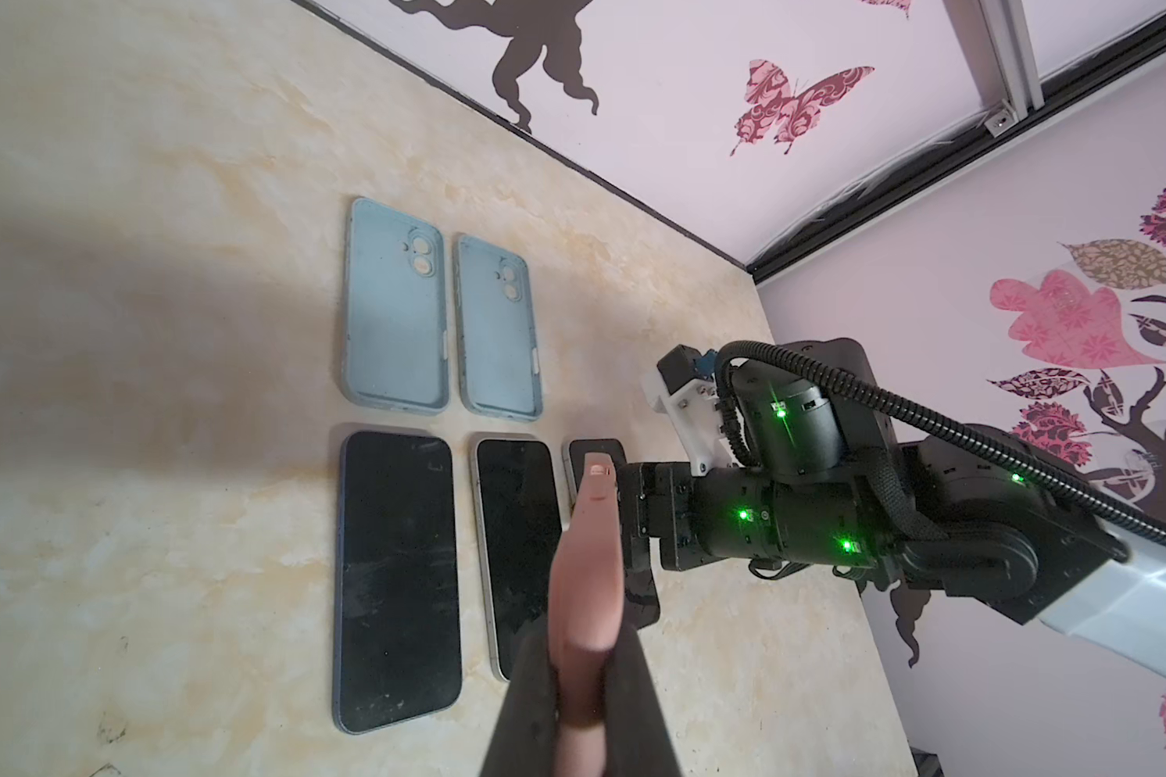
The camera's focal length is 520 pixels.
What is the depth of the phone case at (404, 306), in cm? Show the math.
Real span: about 7.4 cm
Endpoints: (346, 304), (446, 308)
Apparent span = sqrt((446 - 346)^2 + (308 - 304)^2) = 100 px
Depth = focal length * real span / apparent span = 520 * 7.4 / 100 = 38.5 cm
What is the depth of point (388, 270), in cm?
38.1
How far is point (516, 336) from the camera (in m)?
0.451
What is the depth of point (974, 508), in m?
0.255
